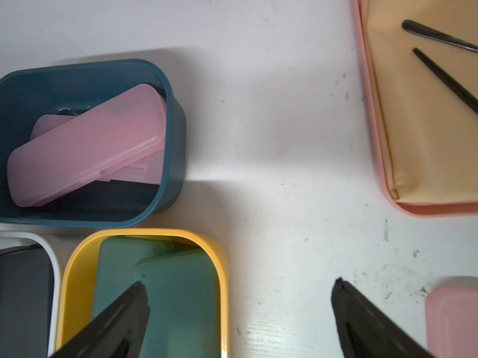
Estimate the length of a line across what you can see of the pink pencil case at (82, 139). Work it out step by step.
Real size ≈ 7.9 cm
Endpoints: (72, 118), (102, 176)
Size in pixels = √((102 − 72)² + (176 − 118)²) = 65 px
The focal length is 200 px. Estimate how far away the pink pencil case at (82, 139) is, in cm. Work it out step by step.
Depth = focal length × real size / size in pixels = 200 × 7.9 / 65 = 24.3 cm
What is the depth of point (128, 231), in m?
0.194
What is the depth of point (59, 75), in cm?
24.9
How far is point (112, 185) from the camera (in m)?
0.269
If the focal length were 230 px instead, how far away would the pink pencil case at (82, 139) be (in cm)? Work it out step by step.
Depth = focal length × real size / size in pixels = 230 × 7.9 / 65 = 28.0 cm
